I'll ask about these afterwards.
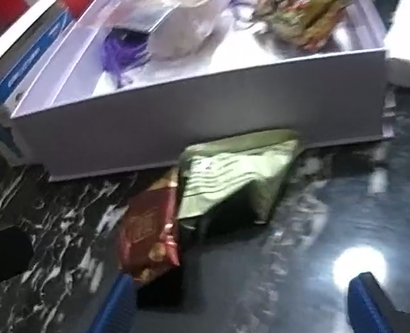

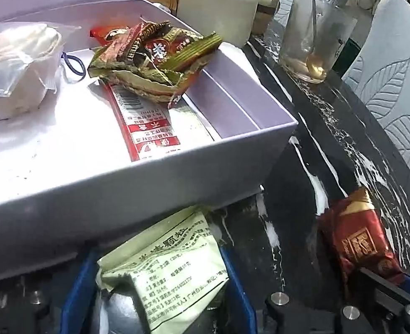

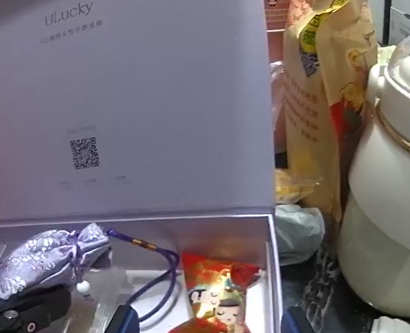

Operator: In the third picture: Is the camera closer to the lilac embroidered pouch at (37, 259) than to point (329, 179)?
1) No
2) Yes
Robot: 2) Yes
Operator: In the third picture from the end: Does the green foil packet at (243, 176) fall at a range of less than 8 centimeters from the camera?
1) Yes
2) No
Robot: 2) No
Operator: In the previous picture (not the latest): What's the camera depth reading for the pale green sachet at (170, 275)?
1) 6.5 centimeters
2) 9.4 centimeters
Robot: 2) 9.4 centimeters
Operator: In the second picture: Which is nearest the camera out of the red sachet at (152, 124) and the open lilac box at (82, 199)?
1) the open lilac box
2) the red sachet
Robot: 1) the open lilac box
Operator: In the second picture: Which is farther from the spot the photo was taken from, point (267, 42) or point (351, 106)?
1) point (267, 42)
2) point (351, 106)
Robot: 1) point (267, 42)
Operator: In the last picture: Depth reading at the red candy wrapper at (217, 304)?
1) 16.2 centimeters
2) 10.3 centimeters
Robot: 1) 16.2 centimeters
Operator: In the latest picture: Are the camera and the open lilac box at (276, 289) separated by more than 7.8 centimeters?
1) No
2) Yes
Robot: 2) Yes
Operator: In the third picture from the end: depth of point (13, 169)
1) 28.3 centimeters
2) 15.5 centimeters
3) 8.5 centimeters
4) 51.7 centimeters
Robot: 1) 28.3 centimeters
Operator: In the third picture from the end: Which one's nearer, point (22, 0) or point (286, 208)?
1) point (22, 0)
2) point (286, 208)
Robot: 2) point (286, 208)
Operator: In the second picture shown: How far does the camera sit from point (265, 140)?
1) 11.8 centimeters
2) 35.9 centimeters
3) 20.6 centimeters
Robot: 1) 11.8 centimeters
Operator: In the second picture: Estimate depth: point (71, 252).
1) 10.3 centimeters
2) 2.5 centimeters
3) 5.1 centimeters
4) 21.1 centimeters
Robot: 1) 10.3 centimeters
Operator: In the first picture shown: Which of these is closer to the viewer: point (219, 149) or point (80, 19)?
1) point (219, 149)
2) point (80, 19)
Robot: 1) point (219, 149)
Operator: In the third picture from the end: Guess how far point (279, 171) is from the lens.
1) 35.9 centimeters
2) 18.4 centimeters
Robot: 2) 18.4 centimeters
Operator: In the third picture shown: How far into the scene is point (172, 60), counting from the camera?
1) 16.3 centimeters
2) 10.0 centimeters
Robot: 1) 16.3 centimeters
